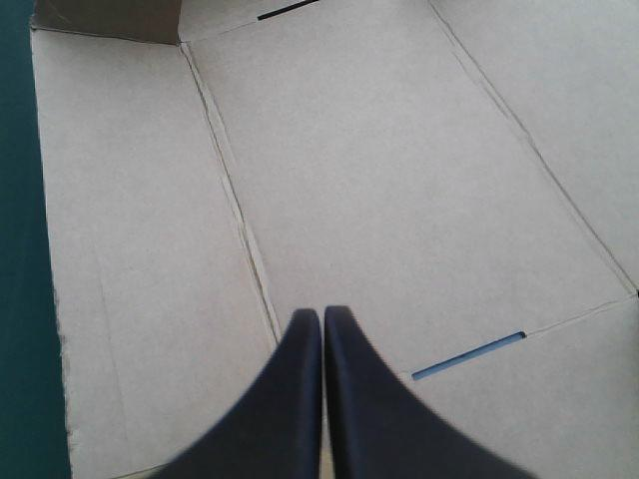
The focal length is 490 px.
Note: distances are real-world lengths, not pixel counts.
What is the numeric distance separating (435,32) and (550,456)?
0.26 metres

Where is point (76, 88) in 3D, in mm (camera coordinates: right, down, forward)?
(-165, -88, 345)

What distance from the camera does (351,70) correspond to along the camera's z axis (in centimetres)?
33.0

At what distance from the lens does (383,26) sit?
0.34 meters

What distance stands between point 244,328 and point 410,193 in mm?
119

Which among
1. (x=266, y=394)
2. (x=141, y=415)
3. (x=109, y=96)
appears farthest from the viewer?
(x=109, y=96)

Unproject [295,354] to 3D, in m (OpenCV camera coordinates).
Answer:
(-0.004, 0.026, 0.092)

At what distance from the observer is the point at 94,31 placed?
349 mm

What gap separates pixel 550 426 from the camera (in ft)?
0.73

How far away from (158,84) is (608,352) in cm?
30.8

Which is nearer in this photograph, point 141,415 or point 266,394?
point 266,394

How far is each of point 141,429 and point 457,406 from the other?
15.1cm

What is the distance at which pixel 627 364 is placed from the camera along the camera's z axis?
230 millimetres

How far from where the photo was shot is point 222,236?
11.15 inches

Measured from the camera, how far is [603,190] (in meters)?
0.27

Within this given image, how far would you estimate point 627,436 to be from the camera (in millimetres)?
219

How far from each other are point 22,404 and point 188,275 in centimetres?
11.1

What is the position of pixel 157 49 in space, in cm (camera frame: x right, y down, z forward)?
(-11.3, -11.9, 35.7)

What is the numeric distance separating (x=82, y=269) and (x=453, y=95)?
0.24 meters

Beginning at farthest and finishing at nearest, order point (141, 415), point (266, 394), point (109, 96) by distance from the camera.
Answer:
point (109, 96)
point (141, 415)
point (266, 394)

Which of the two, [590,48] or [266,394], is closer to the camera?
[266,394]

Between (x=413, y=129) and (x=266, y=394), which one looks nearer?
(x=266, y=394)

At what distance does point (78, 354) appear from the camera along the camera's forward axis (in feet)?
0.85
